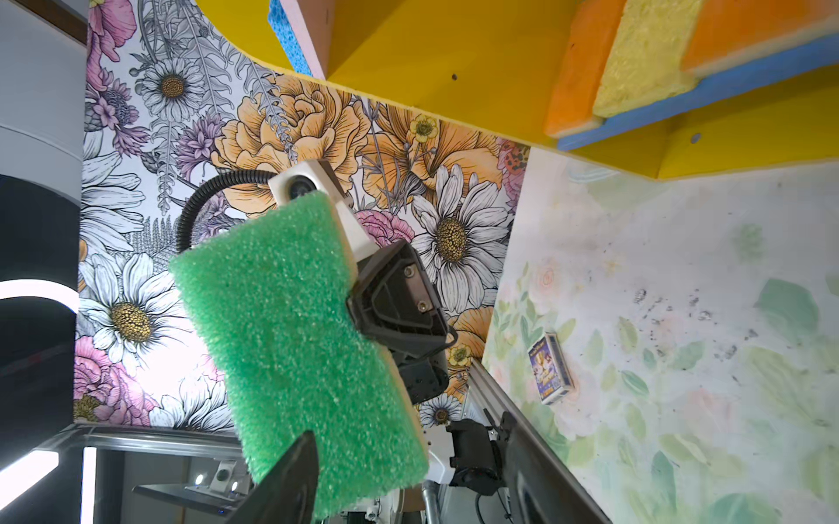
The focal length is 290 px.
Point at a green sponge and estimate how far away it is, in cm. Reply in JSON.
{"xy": [263, 282], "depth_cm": 11.8}
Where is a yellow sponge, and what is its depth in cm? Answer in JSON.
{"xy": [642, 79], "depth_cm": 20.4}
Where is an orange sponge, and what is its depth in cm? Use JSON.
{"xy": [744, 29], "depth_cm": 14.7}
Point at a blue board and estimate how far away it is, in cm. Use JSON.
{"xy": [695, 99], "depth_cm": 18.5}
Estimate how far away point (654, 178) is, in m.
0.343
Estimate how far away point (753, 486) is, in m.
0.229
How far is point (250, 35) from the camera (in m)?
0.269
